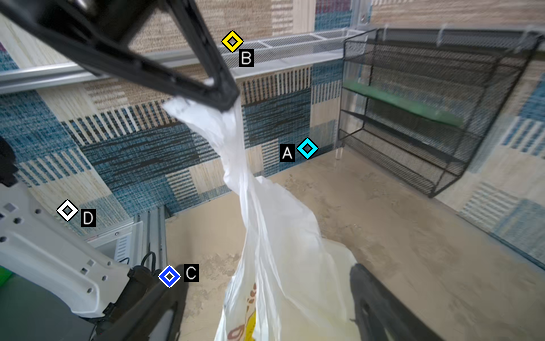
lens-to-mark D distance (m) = 0.522
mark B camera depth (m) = 0.495
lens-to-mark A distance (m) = 0.809
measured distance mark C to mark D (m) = 0.677
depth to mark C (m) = 0.083
